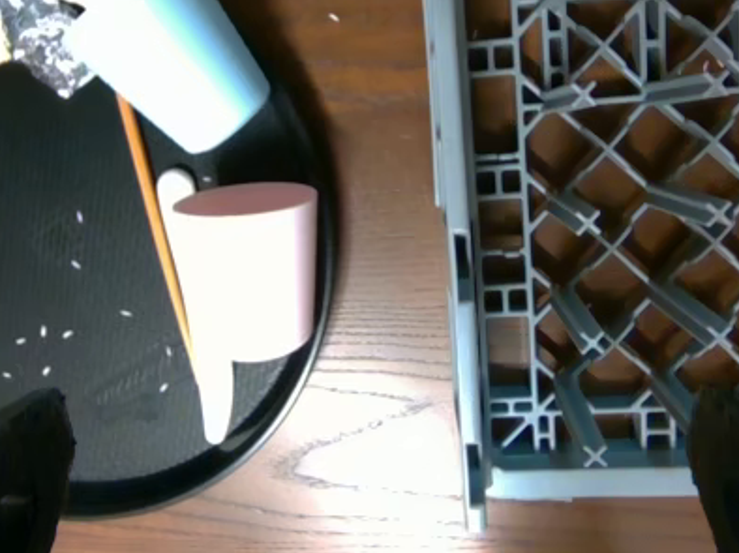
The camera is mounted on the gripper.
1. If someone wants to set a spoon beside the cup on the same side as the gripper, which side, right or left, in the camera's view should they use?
right
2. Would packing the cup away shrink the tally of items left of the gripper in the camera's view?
yes
